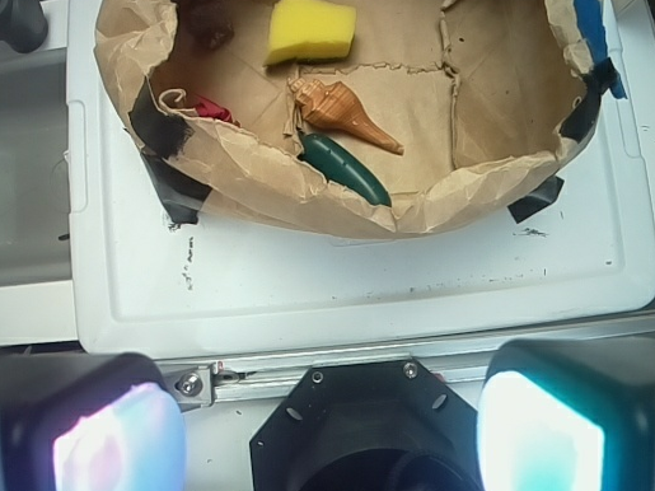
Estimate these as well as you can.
the surface at column 485, row 200 compared to the surface at column 384, row 74, nearer - the surface at column 485, row 200
camera proximity the small dark brown rock at column 204, row 17 vs the surface at column 585, row 69 - the surface at column 585, row 69
the surface at column 499, row 150 z-depth - 28.5 centimetres
depth reading for the surface at column 233, row 321 - 28.7 centimetres
depth of the surface at column 352, row 146 - 28.3 centimetres
Distance (the surface at column 485, row 200, the small dark brown rock at column 204, row 17) - 24.2 centimetres
